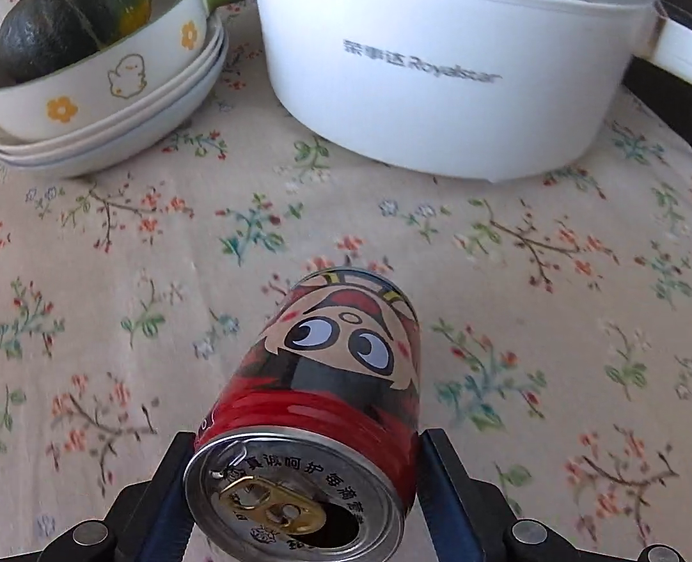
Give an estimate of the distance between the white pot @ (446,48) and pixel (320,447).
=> approx. 0.160 m
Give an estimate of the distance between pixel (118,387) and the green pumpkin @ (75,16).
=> approx. 0.208 m
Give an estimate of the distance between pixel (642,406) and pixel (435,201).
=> approx. 0.146 m
